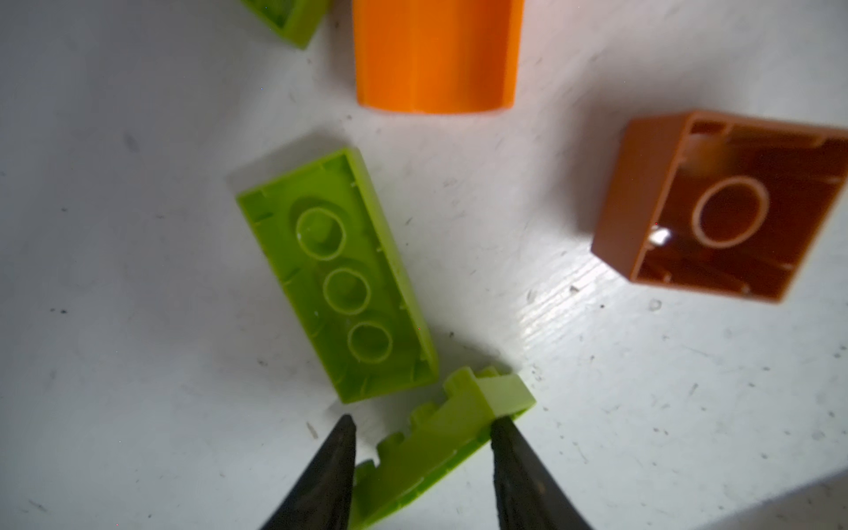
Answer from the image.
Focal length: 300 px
Measure the sideways offset of the green plate @ (441, 436) from the jaws. Report lengths in centimetres. Answer: 0.5 right
